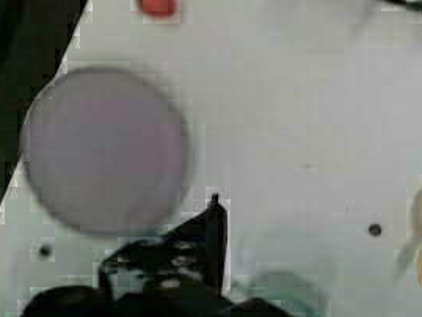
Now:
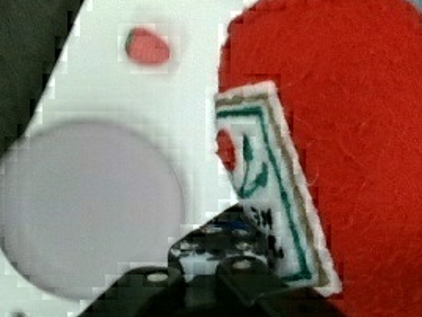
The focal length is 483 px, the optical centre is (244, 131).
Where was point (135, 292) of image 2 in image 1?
on the gripper
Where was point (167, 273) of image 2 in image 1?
on the gripper
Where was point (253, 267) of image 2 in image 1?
on the gripper
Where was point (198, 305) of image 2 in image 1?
on the gripper
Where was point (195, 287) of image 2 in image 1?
on the gripper
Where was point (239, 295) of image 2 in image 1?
on the gripper
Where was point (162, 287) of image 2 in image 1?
on the gripper
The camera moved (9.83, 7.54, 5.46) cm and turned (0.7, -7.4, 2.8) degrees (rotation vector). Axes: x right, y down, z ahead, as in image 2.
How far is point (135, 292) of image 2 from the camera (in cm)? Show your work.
Same point in image 1: it moves with the camera, so can't triangulate
Estimated depth ≈ 9.8 cm
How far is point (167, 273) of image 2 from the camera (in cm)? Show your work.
Same point in image 1: it moves with the camera, so can't triangulate
Estimated depth ≈ 10.4 cm
